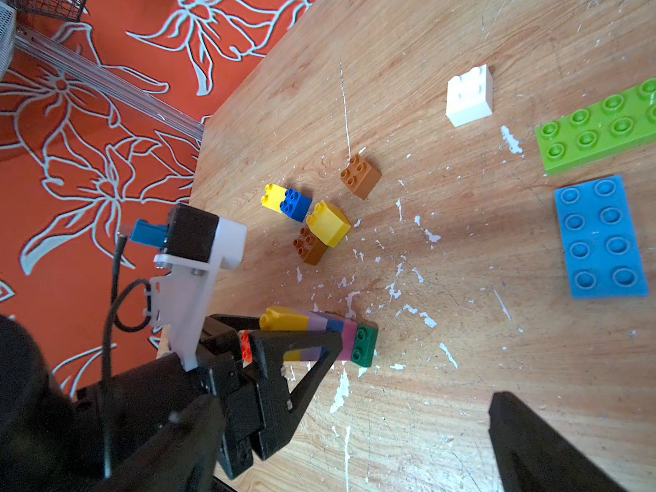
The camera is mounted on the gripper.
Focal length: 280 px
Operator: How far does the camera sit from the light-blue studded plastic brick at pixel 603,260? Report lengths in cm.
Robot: 15.7 cm.
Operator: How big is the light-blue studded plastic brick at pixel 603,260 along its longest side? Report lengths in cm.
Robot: around 6.4 cm
